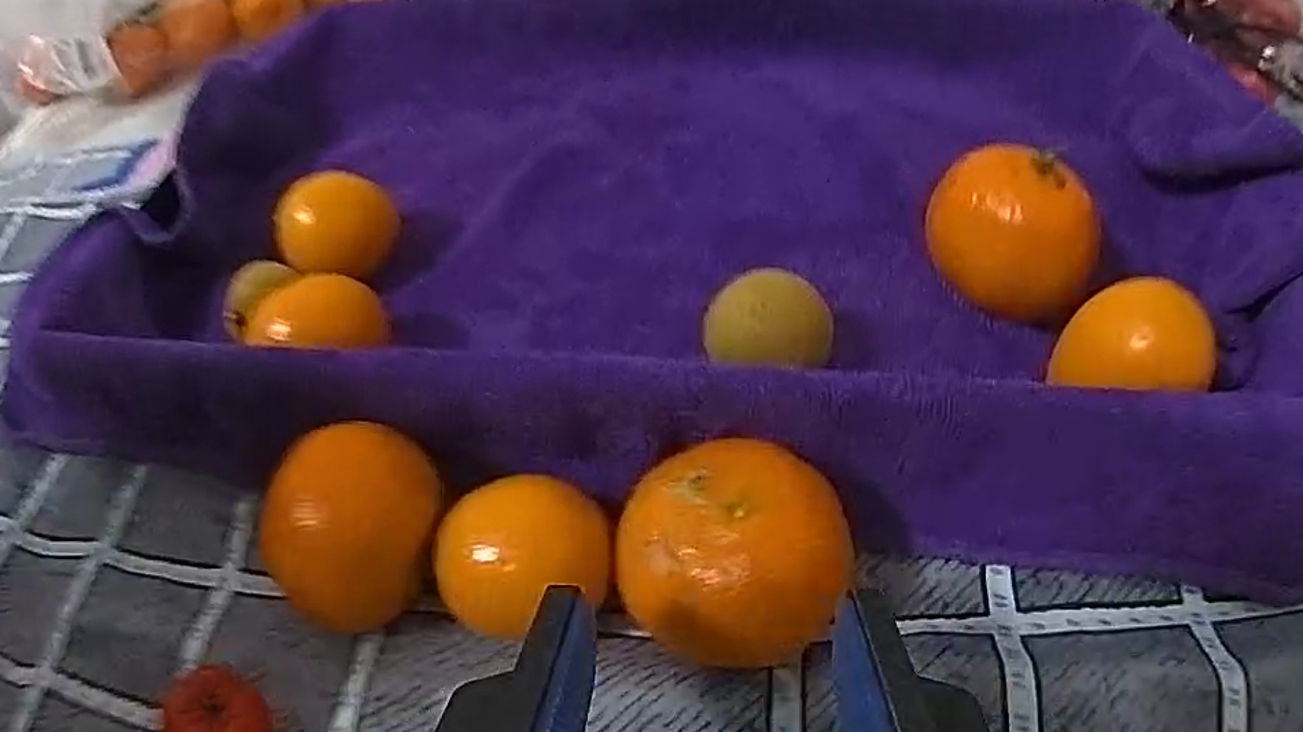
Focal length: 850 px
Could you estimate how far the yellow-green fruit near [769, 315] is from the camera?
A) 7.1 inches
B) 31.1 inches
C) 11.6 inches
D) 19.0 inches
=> A) 7.1 inches
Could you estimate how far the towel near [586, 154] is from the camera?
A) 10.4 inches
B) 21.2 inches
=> A) 10.4 inches
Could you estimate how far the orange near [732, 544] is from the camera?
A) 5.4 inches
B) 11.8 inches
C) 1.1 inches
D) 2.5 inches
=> A) 5.4 inches
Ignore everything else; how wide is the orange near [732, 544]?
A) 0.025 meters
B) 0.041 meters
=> B) 0.041 meters
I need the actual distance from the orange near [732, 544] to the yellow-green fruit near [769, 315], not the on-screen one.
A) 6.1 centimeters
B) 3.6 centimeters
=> A) 6.1 centimeters
